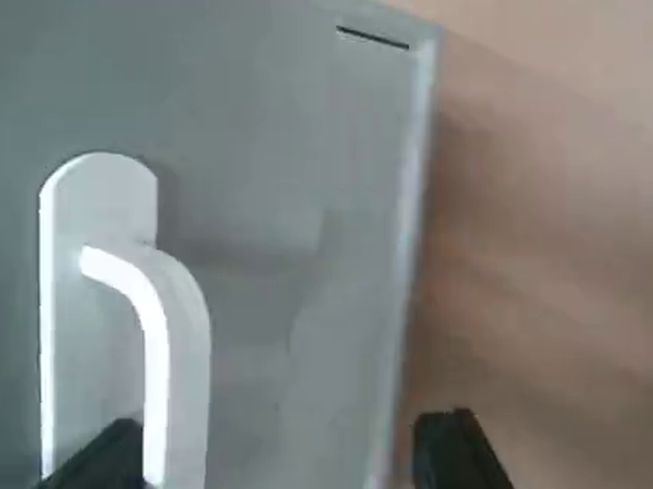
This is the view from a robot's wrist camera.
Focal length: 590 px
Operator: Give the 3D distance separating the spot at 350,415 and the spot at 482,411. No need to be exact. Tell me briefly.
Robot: Roughly 8cm.
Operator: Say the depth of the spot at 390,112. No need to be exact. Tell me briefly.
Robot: Roughly 32cm.
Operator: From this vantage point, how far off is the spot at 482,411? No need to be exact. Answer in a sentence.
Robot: It's roughly 36cm from the lens.
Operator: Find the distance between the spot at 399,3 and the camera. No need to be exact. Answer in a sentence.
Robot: The camera is 36cm from the spot at 399,3.
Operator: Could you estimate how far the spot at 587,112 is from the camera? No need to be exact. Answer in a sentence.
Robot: I'd estimate 30cm.
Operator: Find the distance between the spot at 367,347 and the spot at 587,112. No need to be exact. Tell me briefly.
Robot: Approximately 18cm.
